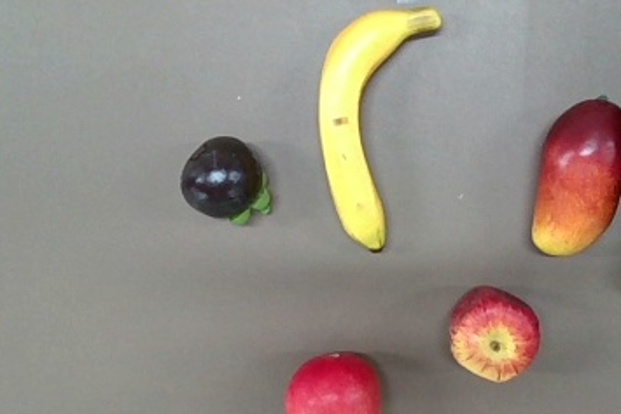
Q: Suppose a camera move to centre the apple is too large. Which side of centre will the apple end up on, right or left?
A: Left.
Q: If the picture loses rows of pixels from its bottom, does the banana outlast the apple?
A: Yes.
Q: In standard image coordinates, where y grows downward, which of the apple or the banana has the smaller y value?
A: The banana.
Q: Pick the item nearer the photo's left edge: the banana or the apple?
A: The banana.
